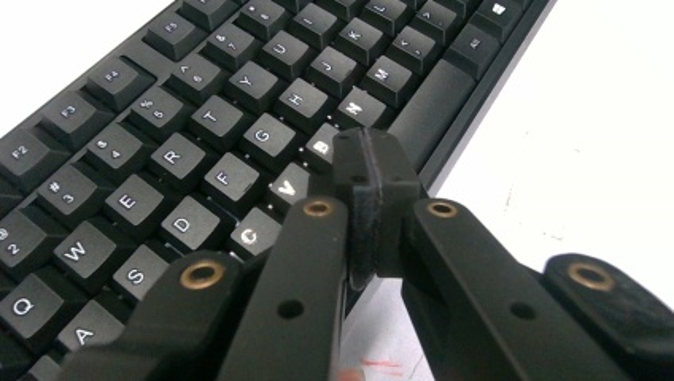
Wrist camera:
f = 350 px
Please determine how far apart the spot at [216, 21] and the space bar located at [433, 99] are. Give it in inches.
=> 3.6 inches
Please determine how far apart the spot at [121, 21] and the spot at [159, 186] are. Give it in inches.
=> 4.1 inches
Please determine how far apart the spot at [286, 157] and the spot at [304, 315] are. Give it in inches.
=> 2.9 inches
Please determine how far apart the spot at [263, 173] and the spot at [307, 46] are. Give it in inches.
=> 2.1 inches
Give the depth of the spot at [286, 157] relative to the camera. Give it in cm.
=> 11.7 centimetres
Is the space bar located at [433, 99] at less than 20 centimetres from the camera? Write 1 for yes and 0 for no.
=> 1
